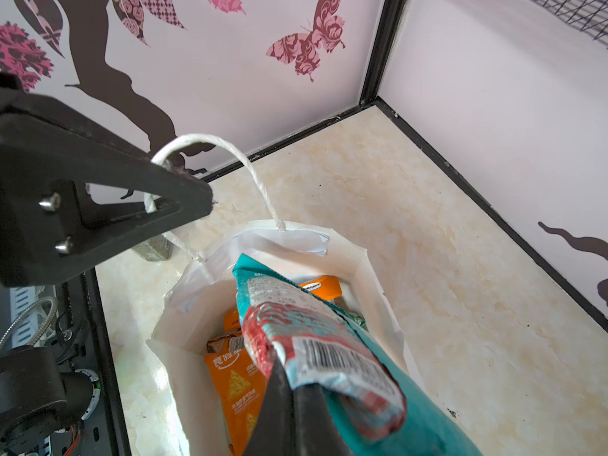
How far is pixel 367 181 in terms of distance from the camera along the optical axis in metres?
0.553

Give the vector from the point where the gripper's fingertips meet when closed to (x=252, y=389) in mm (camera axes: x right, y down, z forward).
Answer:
(-40, 87, 134)

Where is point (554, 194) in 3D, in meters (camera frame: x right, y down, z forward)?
(0.429, -0.055, 0.460)

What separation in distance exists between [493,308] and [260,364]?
19.58 inches

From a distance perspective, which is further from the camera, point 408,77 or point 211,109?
point 408,77

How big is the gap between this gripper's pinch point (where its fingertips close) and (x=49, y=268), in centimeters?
11.1

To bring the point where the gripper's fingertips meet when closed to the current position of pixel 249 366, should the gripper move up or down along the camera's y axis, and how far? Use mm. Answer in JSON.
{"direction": "down", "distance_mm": 72}

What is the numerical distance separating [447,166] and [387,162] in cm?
13.7

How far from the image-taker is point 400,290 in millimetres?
458

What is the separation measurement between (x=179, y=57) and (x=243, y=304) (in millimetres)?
438

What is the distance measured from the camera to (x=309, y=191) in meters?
0.537

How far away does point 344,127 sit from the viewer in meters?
0.618

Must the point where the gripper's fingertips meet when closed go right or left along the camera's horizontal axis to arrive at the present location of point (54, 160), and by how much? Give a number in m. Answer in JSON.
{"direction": "left", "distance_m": 0.085}

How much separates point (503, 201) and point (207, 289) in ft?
1.916

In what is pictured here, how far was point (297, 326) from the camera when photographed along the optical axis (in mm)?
94

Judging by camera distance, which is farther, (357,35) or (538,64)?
(357,35)

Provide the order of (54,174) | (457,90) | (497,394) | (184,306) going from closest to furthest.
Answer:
(54,174) → (184,306) → (497,394) → (457,90)

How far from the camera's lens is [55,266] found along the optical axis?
0.355ft

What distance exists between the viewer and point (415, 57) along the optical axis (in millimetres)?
553

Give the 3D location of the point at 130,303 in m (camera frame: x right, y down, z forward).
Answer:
(-0.296, 0.120, 0.427)

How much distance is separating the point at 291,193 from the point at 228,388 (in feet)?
1.208

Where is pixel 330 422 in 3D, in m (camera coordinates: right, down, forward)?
(0.006, 0.045, 0.066)

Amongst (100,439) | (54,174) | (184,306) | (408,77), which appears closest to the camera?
(54,174)

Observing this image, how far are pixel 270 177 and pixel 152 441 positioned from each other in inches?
17.60

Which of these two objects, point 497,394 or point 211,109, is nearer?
point 497,394

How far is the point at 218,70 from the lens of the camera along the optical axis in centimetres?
44.1

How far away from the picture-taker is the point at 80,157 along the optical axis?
0.092 meters
